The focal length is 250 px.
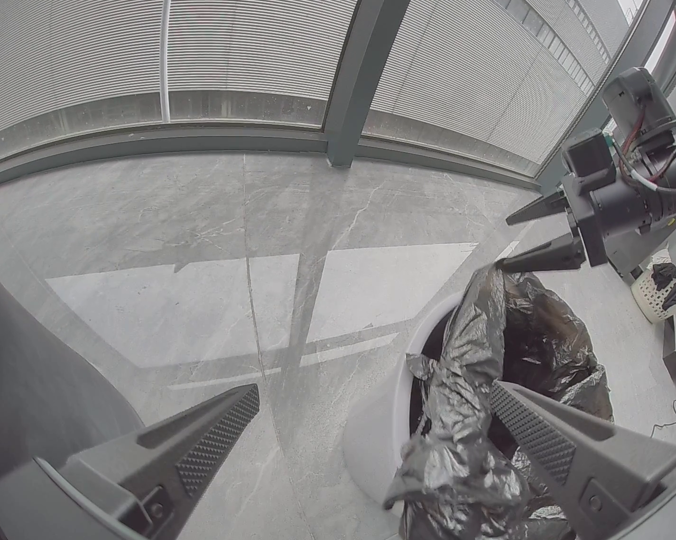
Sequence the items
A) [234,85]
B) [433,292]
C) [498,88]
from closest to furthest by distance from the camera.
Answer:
[433,292] → [234,85] → [498,88]

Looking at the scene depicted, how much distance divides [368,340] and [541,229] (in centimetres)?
106.7

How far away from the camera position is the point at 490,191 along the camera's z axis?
98.1cm

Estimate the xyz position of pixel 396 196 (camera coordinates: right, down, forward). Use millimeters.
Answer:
(179, -228, 724)

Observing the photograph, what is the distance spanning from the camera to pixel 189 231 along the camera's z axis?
470 mm

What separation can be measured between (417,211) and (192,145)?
0.709 meters

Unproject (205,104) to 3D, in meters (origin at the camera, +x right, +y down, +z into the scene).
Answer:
(-0.421, -0.495, 0.623)

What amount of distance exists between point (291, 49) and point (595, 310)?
1385mm

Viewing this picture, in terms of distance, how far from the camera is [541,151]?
110.2cm

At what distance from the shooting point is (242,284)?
425 mm

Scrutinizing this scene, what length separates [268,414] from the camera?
308 millimetres

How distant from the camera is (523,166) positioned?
1180mm

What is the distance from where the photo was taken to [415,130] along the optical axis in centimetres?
87.2

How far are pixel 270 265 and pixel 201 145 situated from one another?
0.498 m

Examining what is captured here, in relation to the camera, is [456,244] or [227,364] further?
[456,244]

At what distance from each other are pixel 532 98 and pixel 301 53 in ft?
3.513

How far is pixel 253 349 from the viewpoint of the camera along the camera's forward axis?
36.0 centimetres

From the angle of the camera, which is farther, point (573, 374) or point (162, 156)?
point (162, 156)

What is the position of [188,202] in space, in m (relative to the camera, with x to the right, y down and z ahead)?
(-0.350, -0.152, 0.519)

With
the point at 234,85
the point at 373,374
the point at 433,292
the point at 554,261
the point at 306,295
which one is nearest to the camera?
the point at 554,261

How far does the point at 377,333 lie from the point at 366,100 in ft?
2.028

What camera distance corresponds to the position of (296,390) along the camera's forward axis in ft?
1.107

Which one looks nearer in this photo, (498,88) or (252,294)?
(252,294)
